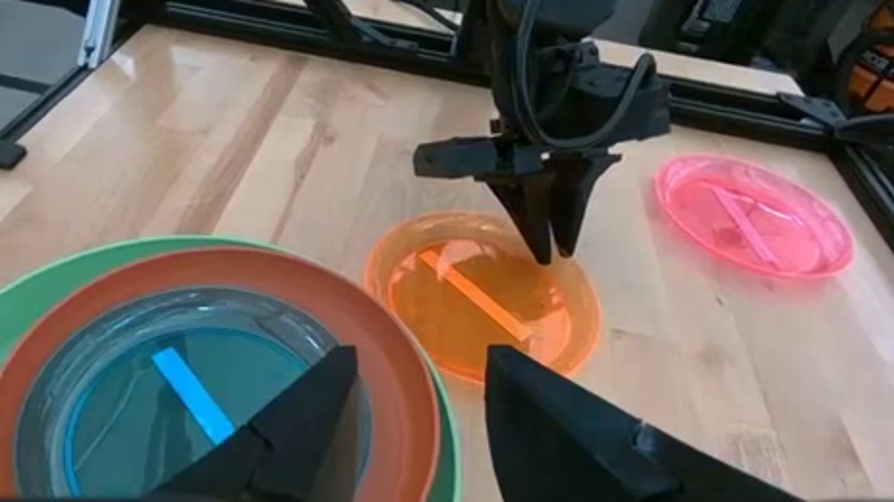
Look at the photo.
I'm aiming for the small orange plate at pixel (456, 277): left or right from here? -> Right.
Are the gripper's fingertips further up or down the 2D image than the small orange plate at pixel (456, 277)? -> Down.
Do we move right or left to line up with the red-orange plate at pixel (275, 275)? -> Left.
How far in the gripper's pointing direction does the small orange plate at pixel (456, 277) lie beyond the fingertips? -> 30.9 cm.
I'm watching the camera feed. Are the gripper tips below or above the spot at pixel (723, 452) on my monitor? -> Above.
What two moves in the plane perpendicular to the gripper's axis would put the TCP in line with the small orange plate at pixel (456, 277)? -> Right by 5.7 cm, down by 10.7 cm.
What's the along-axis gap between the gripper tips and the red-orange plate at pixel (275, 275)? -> 22.3 cm.
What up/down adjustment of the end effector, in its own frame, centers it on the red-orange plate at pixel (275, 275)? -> Down by 7.1 cm.
